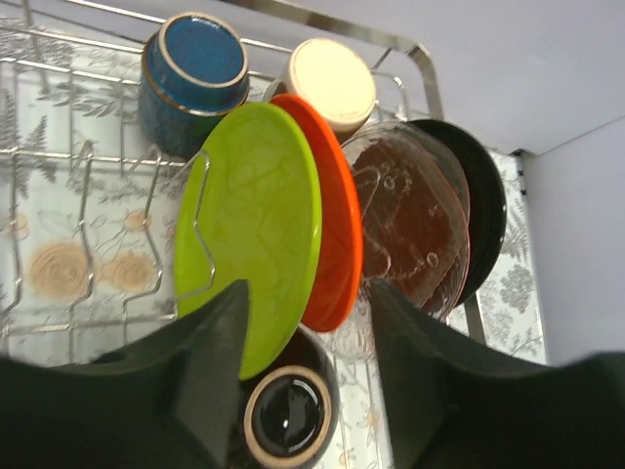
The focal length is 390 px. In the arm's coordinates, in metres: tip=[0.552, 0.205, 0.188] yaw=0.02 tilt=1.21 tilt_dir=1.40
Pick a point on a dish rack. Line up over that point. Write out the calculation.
Dish rack: pixel (124, 186)
Where the gripper would land: (288, 295)
Offset right in the image ≈ -0.075 m
Offset up in the image ≈ 0.093 m
Image right, in the arm's axes = (cos(yaw), sin(yaw)) = (cos(0.02), sin(0.02)) = (1.000, 0.020)
Image up, in the arm's axes = (-sin(yaw), cos(yaw)) = (-0.020, 1.000)
Move = offset right · image right + offset up · image up = -0.075 · (1.000, 0.020) + 0.093 · (-0.020, 1.000) = (-0.077, 0.091) m
New position = tip + move = (0.552, 0.205) + (-0.077, 0.091) = (0.475, 0.296) m
Distance to move = √((-0.077)² + 0.091²) = 0.119 m
Lined up to begin with (within 0.02 m)? 0.119 ≥ 0.02, so no
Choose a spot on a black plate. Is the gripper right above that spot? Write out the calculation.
Black plate: pixel (486, 222)
Where the gripper would land: (288, 295)
Offset right in the image ≈ 0.135 m
Offset up in the image ≈ 0.054 m
Image right, in the arm's axes = (cos(yaw), sin(yaw)) = (cos(0.02), sin(0.02)) = (1.000, 0.020)
Image up, in the arm's axes = (-sin(yaw), cos(yaw)) = (-0.020, 1.000)
Move = offset right · image right + offset up · image up = 0.135 · (1.000, 0.020) + 0.054 · (-0.020, 1.000) = (0.134, 0.057) m
New position = tip + move = (0.552, 0.205) + (0.134, 0.057) = (0.686, 0.262) m
Distance to move = √(0.134² + 0.057²) = 0.146 m
Lined up (within 0.02 m)? 0.146 ≥ 0.02, so no
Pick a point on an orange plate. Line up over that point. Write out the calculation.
Orange plate: pixel (337, 280)
Where the gripper would land: (288, 295)
Offset right in the image ≈ 0.038 m
Offset up in the image ≈ 0.013 m
Image right, in the arm's axes = (cos(yaw), sin(yaw)) = (cos(0.02), sin(0.02)) = (1.000, 0.020)
Image up, in the arm's axes = (-sin(yaw), cos(yaw)) = (-0.020, 1.000)
Move = offset right · image right + offset up · image up = 0.038 · (1.000, 0.020) + 0.013 · (-0.020, 1.000) = (0.038, 0.014) m
New position = tip + move = (0.552, 0.205) + (0.038, 0.014) = (0.590, 0.219) m
Distance to move = √(0.038² + 0.014²) = 0.040 m
Lined up to begin with (within 0.02 m)? 0.040 ≥ 0.02, so no
